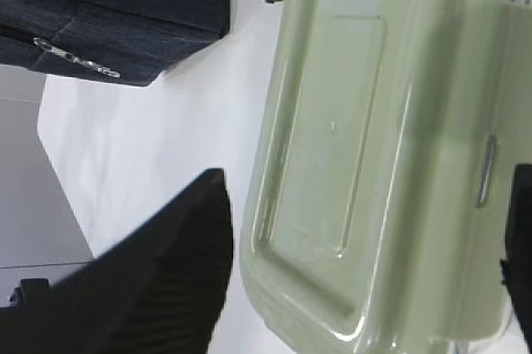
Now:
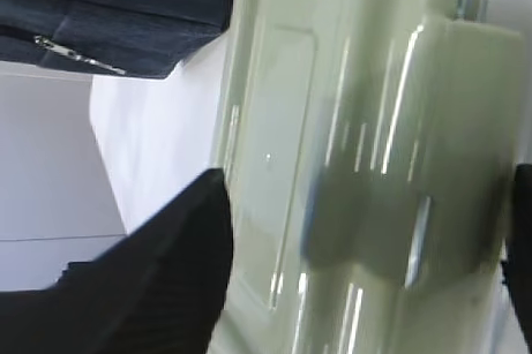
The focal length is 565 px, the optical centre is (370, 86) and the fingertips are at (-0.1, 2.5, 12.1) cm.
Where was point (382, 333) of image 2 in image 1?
[457, 252]
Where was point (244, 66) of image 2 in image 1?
[300, 52]
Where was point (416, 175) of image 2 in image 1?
[488, 120]
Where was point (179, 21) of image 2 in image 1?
[180, 26]
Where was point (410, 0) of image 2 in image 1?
out of view
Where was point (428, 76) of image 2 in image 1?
[498, 43]
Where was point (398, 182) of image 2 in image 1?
[472, 126]
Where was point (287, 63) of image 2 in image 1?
[354, 47]
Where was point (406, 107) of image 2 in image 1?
[479, 67]
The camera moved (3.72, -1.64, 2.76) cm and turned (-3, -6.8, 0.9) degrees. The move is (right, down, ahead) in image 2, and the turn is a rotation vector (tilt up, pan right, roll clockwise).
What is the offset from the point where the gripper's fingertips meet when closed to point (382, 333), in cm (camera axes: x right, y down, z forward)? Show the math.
Match in image 1: (457, 252)
Lens distortion: small
Corrected for the turn = (457, 252) rotated by (3, 6.8, -0.9) degrees = (528, 222)
Shift in x = 528 − 382 = 146 px
Pixels from centre = 528 − 370 = 158 px
Depth = (focal length × move right − pixels from centre × move ahead) ÷ shift = (565 × 3.72 − 158 × 2.76) ÷ 146 = (2101.8 − 436.08) ÷ 146 = 1665.72 ÷ 146 = 11.4 cm
Right of the camera = (x − centre x) × depth ÷ focal length = (382 − 370) × 11.4 ÷ 565 = 0.2 cm
Down from the camera = (y − centre y) × depth ÷ focal length = (333 − 86) × 11.4 ÷ 565 = 5.0 cm
Offset = (right, down, depth) − fingertips = (0.2, 5.0, 11.4) − (-0.1, 2.5, 12.1) = (0.3, 2.5, -0.7) cm
Between the fingers? no
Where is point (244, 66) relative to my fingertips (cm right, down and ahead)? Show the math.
Match in image 1: (300, 52)
Lens distortion: small
Corrected for the turn = (300, 52) rotated by (3, 6.8, -0.9) degrees = (367, 23)
Shift in x = 367 − 244 = 123 px
Pixels from centre = 367 − 370 = -3 px
Depth = (focal length × move right − pixels from centre × move ahead) ÷ shift = (565 × 3.72 − (-3) × 2.76) ÷ 123 = (2101.8 − (-8.28)) ÷ 123 = 2110.08 ÷ 123 = 17.2 cm
Right of the camera = (x − centre x) × depth ÷ focal length = (244 − 370) × 17.2 ÷ 565 = -3.8 cm
Down from the camera = (y − centre y) × depth ÷ focal length = (66 − 86) × 17.2 ÷ 565 = -0.6 cm
Offset = (right, down, depth) − fingertips = (-3.8, -0.6, 17.2) − (-0.1, 2.5, 12.1) = (-3.7, -3.1, 5.1) cm
Between the fingers? no
